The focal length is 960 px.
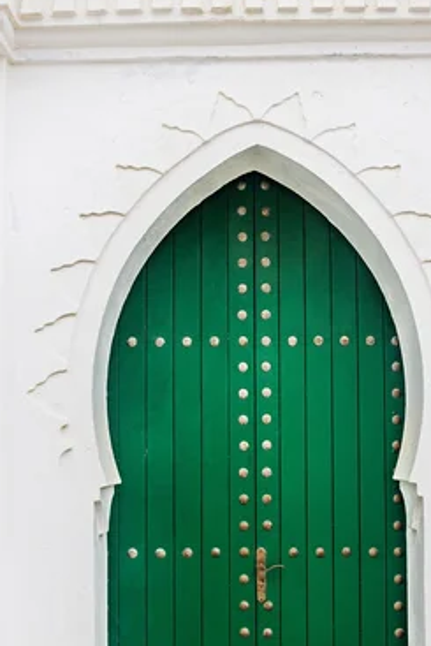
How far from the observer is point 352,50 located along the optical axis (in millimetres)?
3756

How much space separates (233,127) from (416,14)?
31.7 inches

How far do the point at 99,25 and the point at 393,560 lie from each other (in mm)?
2384

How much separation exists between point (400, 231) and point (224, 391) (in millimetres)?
954

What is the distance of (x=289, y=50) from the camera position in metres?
3.76

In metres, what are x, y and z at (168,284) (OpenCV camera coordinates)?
(-0.19, -0.16, 3.98)

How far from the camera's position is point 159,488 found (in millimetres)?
3893

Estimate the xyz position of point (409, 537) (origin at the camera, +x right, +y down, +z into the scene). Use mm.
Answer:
(770, 854, 3761)

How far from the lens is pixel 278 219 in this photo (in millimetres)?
4006

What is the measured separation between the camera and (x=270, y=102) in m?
3.74

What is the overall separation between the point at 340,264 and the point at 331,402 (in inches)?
22.3

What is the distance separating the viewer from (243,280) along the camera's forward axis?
3.98 meters

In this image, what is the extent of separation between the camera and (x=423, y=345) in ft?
11.9

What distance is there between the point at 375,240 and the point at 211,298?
0.71 metres

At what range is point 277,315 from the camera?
397 centimetres

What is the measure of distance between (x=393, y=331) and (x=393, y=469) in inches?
22.1

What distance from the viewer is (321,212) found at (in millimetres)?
3954

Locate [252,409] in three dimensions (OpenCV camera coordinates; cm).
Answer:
(15, 35, 392)
